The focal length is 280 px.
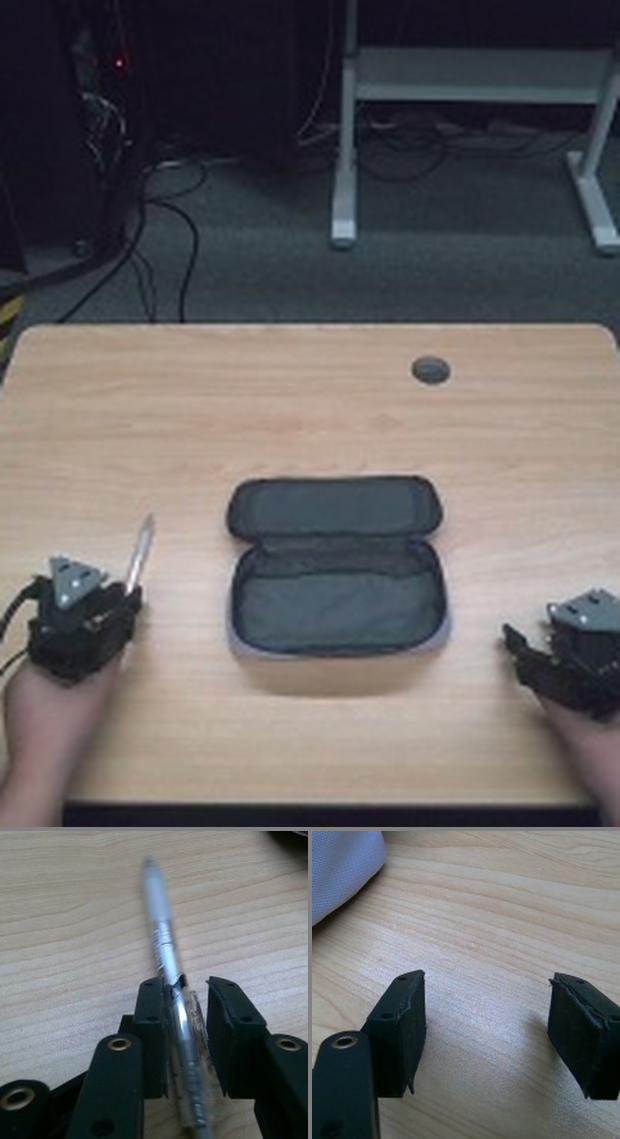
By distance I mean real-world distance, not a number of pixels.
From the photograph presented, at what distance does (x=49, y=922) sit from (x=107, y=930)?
0.030 meters

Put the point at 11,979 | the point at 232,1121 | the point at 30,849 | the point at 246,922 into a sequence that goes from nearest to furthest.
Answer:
the point at 232,1121 < the point at 11,979 < the point at 246,922 < the point at 30,849

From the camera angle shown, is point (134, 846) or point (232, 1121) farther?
point (134, 846)

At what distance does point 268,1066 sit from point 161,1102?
0.122 feet

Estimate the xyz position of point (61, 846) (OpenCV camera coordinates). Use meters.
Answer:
(-0.058, -0.086, 0.174)

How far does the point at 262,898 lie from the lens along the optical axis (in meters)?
0.153

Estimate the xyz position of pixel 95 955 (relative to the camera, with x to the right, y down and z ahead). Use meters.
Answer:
(-0.027, -0.013, 0.130)

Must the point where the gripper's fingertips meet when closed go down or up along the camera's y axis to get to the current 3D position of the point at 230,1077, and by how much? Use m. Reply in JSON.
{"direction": "down", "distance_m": 0.018}

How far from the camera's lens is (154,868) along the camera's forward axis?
16.1 centimetres

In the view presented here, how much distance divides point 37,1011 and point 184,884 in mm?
103

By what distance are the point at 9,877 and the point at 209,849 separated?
0.121m

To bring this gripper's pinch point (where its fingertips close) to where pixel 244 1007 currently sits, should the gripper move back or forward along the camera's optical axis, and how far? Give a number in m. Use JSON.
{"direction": "back", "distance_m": 0.036}

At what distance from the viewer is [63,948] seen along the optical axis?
5.21 inches

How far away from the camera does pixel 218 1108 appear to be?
89 millimetres

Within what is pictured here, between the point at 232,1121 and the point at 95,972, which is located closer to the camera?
the point at 232,1121

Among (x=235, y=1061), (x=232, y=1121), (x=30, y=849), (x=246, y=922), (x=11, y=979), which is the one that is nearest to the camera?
(x=235, y=1061)

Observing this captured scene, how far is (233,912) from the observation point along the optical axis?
14.7 cm

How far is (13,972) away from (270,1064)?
11.1 centimetres

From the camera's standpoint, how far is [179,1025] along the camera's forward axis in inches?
3.63

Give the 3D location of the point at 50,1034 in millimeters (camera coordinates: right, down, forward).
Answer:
(-41, 19, 110)

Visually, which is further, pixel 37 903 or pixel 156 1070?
pixel 37 903

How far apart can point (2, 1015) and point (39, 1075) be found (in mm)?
31

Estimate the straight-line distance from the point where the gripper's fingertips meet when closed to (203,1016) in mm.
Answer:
15

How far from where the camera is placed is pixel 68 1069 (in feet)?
0.339

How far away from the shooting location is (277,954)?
13.3 centimetres

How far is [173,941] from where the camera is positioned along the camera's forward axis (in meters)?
0.128

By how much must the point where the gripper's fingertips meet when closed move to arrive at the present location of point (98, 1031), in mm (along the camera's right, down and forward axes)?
(-34, 11, -2)
